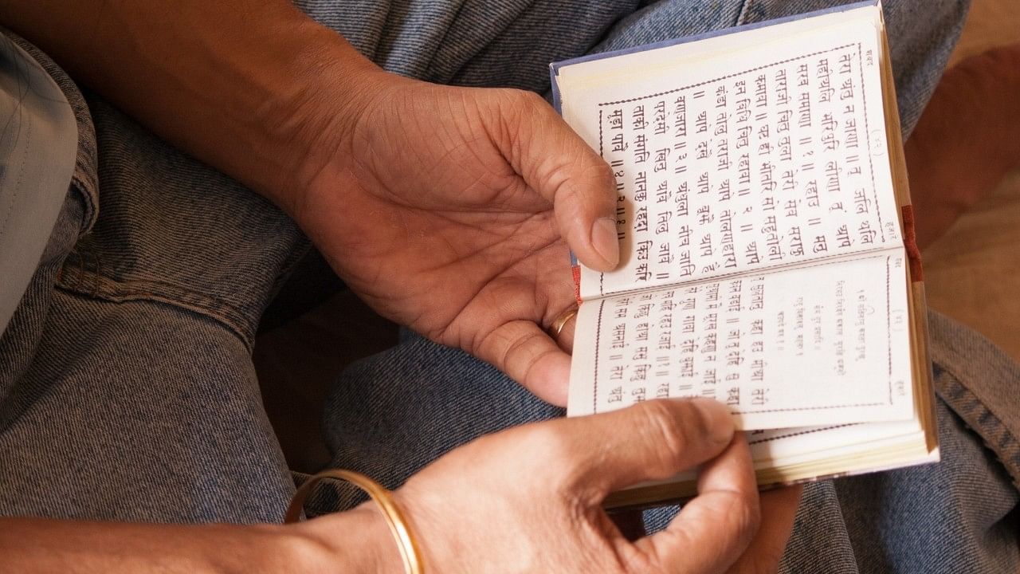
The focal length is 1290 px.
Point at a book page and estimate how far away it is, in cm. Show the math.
Location: (758, 346)
Endpoints: (574, 355), (908, 337)
Span in pixels = √((908 - 574)² + (355 - 337)²) = 334 px
Actual span ≈ 12.0 cm
Depth = focal length · actual span / span in pixels = 1290 · 12.0 / 334 = 46.3 cm
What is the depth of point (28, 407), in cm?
48.4
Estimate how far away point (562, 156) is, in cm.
51.5
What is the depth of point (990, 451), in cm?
59.1
